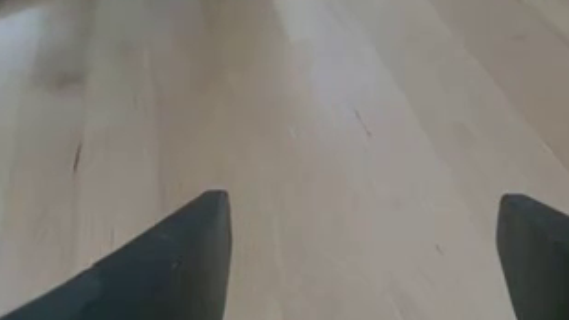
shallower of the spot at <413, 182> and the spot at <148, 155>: The spot at <413, 182>.
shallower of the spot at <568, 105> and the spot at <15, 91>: The spot at <568, 105>.
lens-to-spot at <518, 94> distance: 29.8 centimeters.
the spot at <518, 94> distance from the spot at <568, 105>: 2.5 centimeters.
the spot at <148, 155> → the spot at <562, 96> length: 22.7 centimeters.
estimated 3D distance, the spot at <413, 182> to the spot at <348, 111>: 6.6 centimeters.
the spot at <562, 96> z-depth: 29.0 centimeters.
